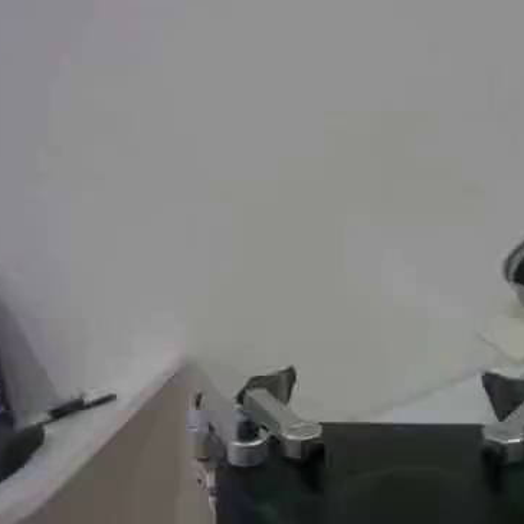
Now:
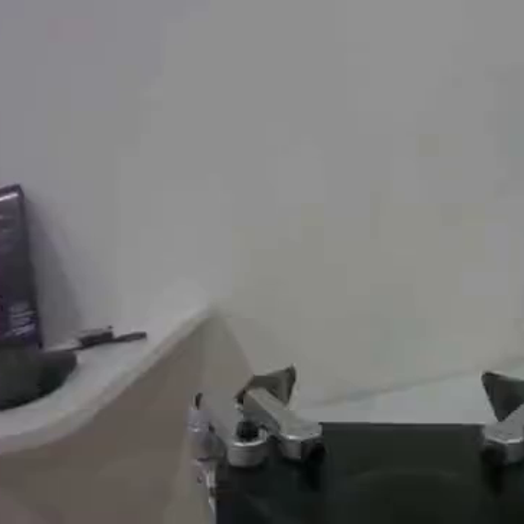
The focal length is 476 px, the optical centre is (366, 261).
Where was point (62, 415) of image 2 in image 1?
[22, 496]
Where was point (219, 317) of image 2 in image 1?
[191, 363]
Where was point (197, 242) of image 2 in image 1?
[161, 295]
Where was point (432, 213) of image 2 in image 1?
[391, 230]
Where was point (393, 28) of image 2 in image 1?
[323, 56]
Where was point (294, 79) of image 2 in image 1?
[234, 120]
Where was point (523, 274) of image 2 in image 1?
[491, 277]
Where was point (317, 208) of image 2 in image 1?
[276, 242]
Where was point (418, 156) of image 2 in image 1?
[367, 176]
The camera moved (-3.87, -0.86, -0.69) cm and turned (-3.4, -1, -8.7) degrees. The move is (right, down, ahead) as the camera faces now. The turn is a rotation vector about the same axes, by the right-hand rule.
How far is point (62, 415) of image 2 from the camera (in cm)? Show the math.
In image 1: (22, 496)
Lens distortion: small
Corrected for the turn = (22, 496) rotated by (3.4, 1, 8.7) degrees = (14, 408)
Shift in x = 14 - 62 = -48 px
Pixels from centre = 14 - 366 = -352 px
Depth = (focal length * move right - pixels from centre * move ahead) / shift = (476 * (-3.87) - (-352) * (-0.69)) / (-48) = (-1842.12 - 242.88) / (-48) = -2085 / (-48) = 43.4 cm
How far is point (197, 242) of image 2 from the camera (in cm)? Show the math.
In image 1: (161, 295)
Lens distortion: small
Corrected for the turn = (161, 295) rotated by (3.4, 1, 8.7) degrees = (170, 236)
Shift in x = 170 - 197 = -27 px
Pixels from centre = 170 - 366 = -196 px
Depth = (focal length * move right - pixels from centre * move ahead) / shift = (476 * (-3.87) - (-196) * (-0.69)) / (-27) = (-1842.12 - 135.24) / (-27) = -1977.36 / (-27) = 73.2 cm
